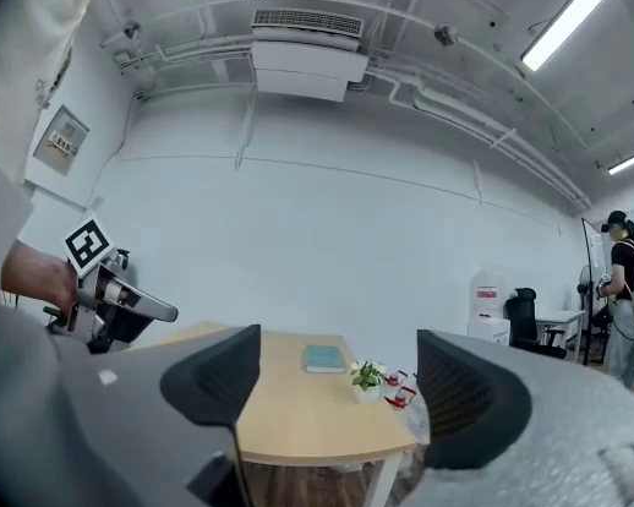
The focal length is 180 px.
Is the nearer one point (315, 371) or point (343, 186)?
point (315, 371)

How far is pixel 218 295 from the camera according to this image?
1284mm

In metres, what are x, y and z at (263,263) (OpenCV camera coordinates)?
(-0.386, 0.076, 1.330)

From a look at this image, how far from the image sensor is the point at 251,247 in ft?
4.404

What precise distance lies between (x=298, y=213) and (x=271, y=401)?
3.878 ft

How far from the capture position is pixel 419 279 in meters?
1.361

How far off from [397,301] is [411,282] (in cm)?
20.2

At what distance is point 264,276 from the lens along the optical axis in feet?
4.325

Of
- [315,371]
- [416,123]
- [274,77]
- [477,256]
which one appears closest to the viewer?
[315,371]

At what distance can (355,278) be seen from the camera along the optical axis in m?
1.340

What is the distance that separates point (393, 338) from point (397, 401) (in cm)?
54.9

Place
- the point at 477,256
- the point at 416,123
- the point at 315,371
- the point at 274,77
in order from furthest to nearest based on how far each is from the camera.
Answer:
the point at 416,123, the point at 477,256, the point at 274,77, the point at 315,371

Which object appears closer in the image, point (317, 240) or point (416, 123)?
point (317, 240)

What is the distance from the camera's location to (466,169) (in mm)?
1564

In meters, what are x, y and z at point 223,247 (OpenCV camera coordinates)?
(-0.706, -0.037, 1.334)

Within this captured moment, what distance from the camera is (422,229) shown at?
1.425 m

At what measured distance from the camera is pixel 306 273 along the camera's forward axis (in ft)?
4.366

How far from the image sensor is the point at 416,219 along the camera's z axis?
1.435 metres

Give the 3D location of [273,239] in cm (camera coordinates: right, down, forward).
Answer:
(-32.2, -10.3, 135.8)

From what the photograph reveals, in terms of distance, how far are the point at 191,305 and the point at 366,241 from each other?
56.04 inches

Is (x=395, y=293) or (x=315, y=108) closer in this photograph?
(x=395, y=293)

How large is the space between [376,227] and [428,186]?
723mm

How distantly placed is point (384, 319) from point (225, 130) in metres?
2.165
